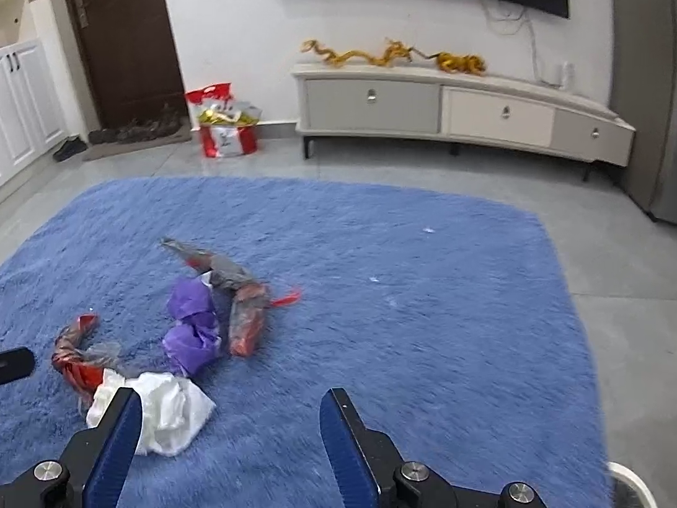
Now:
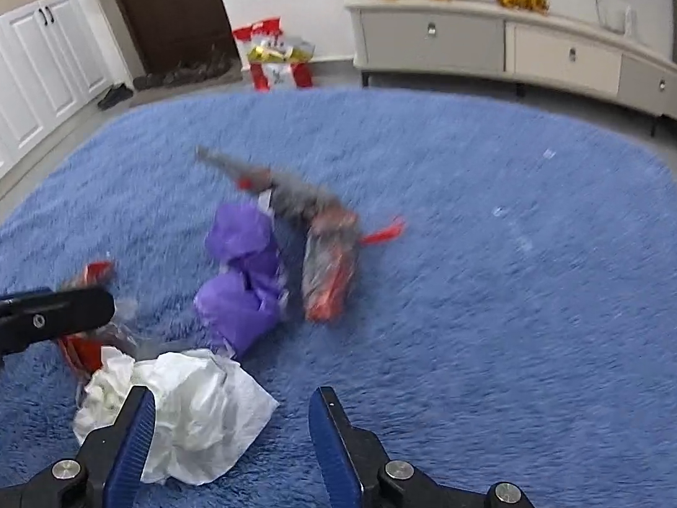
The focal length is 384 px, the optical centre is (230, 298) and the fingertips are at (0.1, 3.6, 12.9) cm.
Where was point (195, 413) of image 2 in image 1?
[164, 406]
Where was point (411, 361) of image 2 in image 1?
[298, 380]
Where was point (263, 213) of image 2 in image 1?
[205, 285]
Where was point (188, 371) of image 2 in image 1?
[159, 382]
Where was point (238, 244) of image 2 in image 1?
[189, 308]
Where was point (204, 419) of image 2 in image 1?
[170, 411]
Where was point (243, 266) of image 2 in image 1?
[192, 321]
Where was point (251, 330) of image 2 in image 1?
[197, 361]
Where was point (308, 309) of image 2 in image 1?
[232, 348]
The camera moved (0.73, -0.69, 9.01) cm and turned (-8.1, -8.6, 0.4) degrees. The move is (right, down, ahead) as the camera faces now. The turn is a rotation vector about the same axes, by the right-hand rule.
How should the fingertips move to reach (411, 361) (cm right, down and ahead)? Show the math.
Same point in image 1: (298, 380)
Lens distortion: too large to triangulate
Depth ≈ 13.4 cm
Right of the camera ≈ 6.9 cm
Down from the camera ≈ 2.4 cm
Offset = (right, down, depth) - fingertips = (6.9, 2.4, 13.4) - (0.1, 3.6, 12.9) = (6.8, -1.2, 0.5) cm
Is that point where the fingertips would close? no
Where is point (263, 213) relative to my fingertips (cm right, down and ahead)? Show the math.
Same point in image 1: (205, 285)
Lens distortion: too large to triangulate
Depth ≈ 16.7 cm
Right of the camera = (x - centre x) · depth / focal length = (263 - 230) · 16.7 / 384 = 1.4 cm
Down from the camera = (y - centre y) · depth / focal length = (213 - 298) · 16.7 / 384 = -3.7 cm
Offset = (right, down, depth) - fingertips = (1.4, -3.7, 16.7) - (0.1, 3.6, 12.9) = (1.3, -7.3, 3.8) cm
Is that point where the fingertips would close? no
